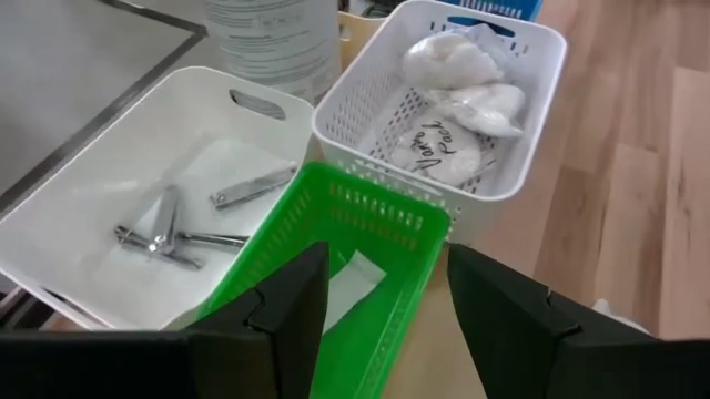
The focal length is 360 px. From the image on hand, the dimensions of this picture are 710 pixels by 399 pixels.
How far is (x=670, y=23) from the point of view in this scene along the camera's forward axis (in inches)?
17.32

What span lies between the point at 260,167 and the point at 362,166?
5.25 inches

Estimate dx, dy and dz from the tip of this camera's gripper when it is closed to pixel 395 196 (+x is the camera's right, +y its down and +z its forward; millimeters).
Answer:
(17, -23, 143)

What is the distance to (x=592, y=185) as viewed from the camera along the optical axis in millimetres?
320

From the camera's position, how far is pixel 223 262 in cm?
28.9

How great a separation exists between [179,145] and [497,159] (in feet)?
0.954

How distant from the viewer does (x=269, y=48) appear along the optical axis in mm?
263

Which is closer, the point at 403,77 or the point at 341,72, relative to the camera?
the point at 341,72

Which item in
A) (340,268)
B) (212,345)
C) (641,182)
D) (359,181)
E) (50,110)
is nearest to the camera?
(212,345)

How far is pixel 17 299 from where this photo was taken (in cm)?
26.6

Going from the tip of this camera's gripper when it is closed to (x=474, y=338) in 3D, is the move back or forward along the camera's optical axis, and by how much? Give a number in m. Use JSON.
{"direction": "back", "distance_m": 0.021}

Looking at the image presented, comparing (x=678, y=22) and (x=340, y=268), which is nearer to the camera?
(x=340, y=268)

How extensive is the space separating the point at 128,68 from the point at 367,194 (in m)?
2.089

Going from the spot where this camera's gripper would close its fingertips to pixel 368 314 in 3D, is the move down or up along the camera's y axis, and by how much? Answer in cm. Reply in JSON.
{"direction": "down", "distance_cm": 6.3}

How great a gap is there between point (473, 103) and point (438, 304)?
0.168m

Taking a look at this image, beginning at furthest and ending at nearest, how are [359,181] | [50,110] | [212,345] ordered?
[50,110]
[359,181]
[212,345]

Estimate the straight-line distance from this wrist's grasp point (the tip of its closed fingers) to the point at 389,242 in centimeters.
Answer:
18.5

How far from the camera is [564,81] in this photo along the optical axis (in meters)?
0.393

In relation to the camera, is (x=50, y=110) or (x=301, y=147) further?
(x=50, y=110)

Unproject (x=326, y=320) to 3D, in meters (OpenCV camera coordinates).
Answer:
(-0.023, 0.087, 0.263)

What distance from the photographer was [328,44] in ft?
0.947

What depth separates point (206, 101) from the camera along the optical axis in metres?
0.322

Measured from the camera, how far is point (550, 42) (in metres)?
0.304

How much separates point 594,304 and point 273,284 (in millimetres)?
276

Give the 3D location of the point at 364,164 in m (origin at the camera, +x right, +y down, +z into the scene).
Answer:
(0.005, -0.026, 0.243)

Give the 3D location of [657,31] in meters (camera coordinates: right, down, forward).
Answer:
(0.365, -0.209, 0.433)

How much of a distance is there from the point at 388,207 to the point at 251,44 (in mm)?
156
